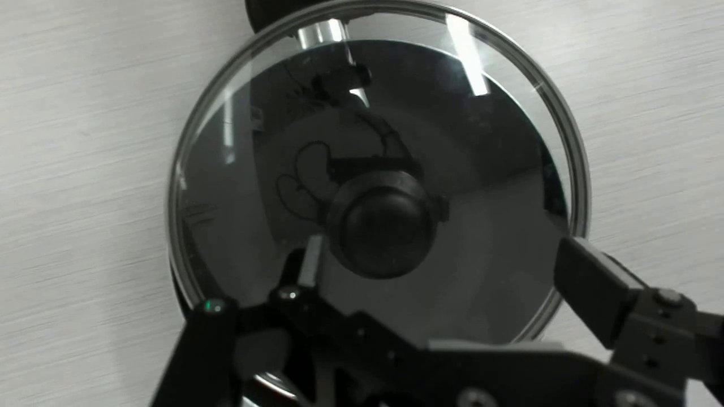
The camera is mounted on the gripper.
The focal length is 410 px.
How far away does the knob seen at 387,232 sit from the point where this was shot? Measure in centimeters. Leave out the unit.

19.9

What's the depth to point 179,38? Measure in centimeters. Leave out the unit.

35.3

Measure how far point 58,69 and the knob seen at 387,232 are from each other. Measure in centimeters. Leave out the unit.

33.0

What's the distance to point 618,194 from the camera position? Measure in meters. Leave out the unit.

0.375

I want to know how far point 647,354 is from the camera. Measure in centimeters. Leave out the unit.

8.7

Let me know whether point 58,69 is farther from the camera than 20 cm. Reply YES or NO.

YES

